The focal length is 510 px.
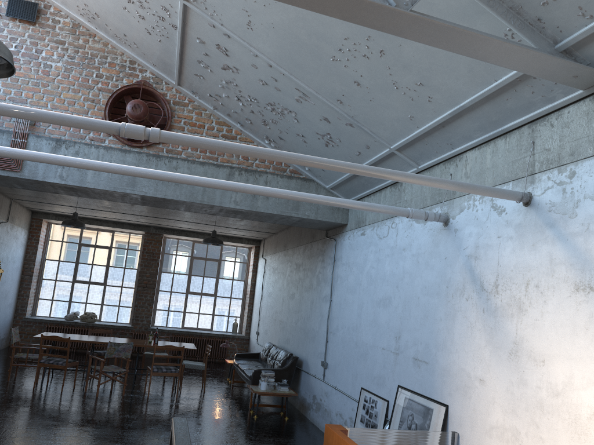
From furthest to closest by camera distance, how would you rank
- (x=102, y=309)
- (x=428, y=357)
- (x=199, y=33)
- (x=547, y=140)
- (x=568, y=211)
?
(x=102, y=309) → (x=199, y=33) → (x=428, y=357) → (x=547, y=140) → (x=568, y=211)

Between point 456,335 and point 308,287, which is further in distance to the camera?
point 308,287

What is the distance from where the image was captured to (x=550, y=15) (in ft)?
11.1

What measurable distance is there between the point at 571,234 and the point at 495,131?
4.46 feet

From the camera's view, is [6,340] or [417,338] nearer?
[417,338]

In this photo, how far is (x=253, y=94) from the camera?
694 cm

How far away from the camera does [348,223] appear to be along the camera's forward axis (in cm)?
857

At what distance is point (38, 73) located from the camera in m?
7.78

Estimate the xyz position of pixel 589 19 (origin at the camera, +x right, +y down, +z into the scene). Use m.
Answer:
(1.86, -1.29, 3.26)

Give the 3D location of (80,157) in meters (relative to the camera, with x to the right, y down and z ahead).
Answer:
(-3.22, -0.97, 7.68)

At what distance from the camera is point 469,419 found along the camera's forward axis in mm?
4670

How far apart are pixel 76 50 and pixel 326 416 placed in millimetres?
7023

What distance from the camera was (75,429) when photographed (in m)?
7.18

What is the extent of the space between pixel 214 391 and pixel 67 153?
5932mm

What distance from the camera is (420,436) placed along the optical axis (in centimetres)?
473

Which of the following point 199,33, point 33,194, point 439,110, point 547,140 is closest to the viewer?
point 547,140

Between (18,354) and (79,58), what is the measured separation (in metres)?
6.10

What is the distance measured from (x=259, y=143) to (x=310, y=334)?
384 cm

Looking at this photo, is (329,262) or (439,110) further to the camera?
(329,262)

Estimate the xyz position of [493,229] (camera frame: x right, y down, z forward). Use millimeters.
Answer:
(1798, 61, 4711)

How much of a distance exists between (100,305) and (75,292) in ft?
2.71

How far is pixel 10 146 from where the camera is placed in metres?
7.45

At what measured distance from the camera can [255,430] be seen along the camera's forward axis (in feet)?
26.5
